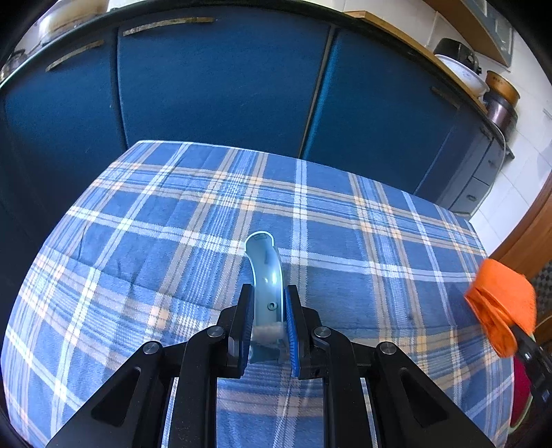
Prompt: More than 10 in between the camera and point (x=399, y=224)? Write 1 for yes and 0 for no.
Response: 0

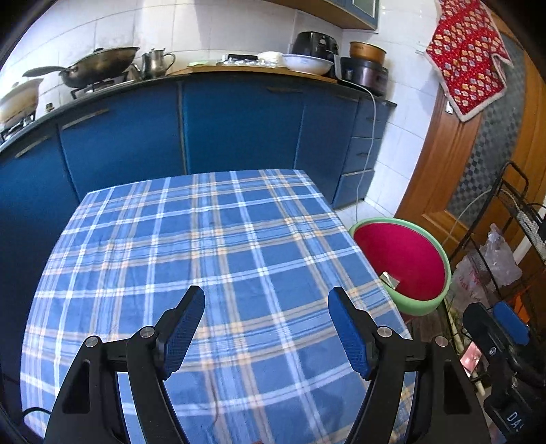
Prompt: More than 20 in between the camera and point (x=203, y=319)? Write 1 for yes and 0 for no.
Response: 0

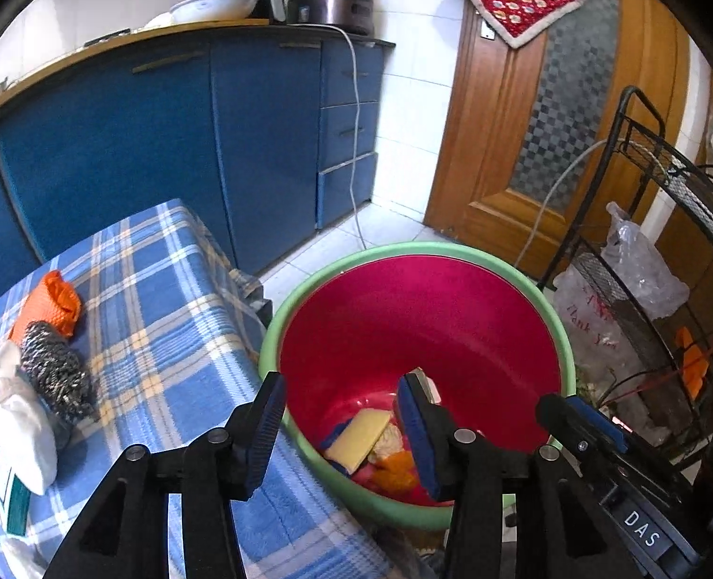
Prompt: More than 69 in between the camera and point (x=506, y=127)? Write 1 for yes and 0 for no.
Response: 0

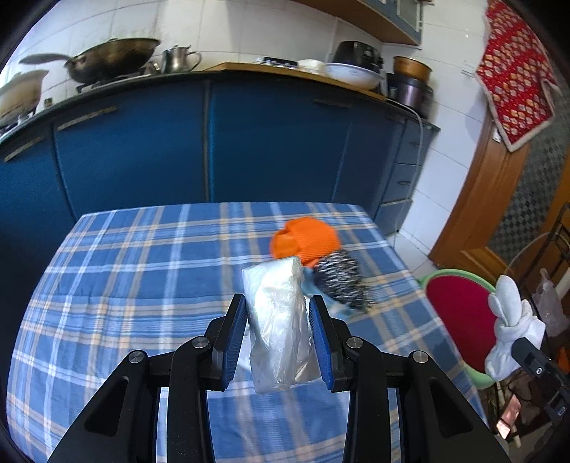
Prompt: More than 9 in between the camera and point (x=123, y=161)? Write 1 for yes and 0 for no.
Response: 1

